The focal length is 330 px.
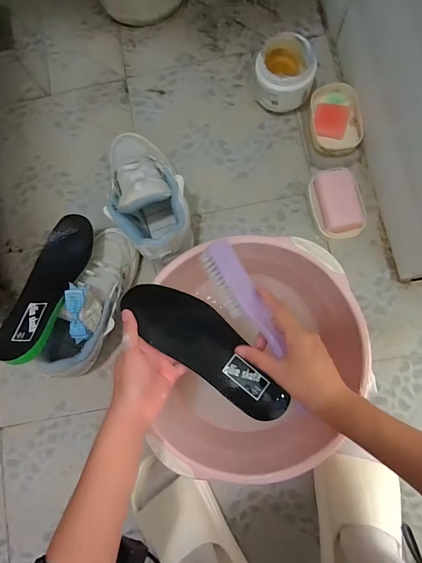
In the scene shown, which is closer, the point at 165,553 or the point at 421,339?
the point at 165,553

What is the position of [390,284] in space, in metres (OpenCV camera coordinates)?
(0.301, 0.005, 0.562)

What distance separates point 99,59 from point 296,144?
42.0cm

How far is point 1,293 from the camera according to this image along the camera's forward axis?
1.916 ft

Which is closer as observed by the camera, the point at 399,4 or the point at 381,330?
the point at 399,4

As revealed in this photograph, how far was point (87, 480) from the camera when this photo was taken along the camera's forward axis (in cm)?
31.8

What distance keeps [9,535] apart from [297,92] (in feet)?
2.88

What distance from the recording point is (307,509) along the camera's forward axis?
509mm

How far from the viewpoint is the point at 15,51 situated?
27.29 inches

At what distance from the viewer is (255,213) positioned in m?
0.60

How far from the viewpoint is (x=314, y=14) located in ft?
2.16

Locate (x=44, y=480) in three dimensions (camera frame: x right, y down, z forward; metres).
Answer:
(-0.277, 0.332, 0.555)

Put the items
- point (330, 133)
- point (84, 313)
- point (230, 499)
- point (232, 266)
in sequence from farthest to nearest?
point (330, 133), point (230, 499), point (84, 313), point (232, 266)

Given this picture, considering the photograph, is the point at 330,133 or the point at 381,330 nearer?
the point at 381,330

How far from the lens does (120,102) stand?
0.64m

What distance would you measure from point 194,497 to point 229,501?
0.08m

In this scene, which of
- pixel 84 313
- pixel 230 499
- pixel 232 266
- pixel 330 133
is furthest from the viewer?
pixel 330 133

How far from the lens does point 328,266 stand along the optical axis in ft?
1.44

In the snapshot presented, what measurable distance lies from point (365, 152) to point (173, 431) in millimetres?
563

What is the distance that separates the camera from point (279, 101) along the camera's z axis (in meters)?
0.58

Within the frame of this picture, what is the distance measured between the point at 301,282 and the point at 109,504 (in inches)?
14.46

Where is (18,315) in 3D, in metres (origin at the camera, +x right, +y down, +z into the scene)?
(-0.264, 0.047, 0.458)

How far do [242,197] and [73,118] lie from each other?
0.36 m
